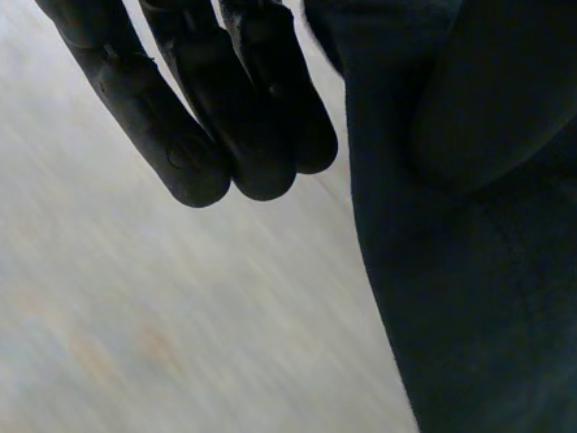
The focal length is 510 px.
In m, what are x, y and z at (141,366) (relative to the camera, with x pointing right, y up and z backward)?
(-0.142, -0.144, -0.503)

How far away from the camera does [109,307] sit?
0.51 m

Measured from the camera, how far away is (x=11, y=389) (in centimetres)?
49.5

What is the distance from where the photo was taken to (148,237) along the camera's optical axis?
521 mm

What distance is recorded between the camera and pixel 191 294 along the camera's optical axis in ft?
1.69

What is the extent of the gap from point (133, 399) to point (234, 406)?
0.10m

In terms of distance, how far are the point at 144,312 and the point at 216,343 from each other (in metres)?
0.08

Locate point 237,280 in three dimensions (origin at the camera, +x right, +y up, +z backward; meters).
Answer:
(-0.051, -0.064, -0.519)

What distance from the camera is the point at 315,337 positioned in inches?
20.31

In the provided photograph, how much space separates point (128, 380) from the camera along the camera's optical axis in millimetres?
501

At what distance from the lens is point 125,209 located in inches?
20.62

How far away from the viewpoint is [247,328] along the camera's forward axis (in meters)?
0.51

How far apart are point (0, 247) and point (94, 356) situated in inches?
5.53

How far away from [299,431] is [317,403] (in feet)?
0.10

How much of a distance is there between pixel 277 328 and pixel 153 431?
15.0cm

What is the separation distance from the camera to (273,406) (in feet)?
1.66

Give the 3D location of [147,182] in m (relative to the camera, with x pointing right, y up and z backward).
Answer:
(-0.143, 0.035, -0.528)

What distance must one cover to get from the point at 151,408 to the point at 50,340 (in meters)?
0.12
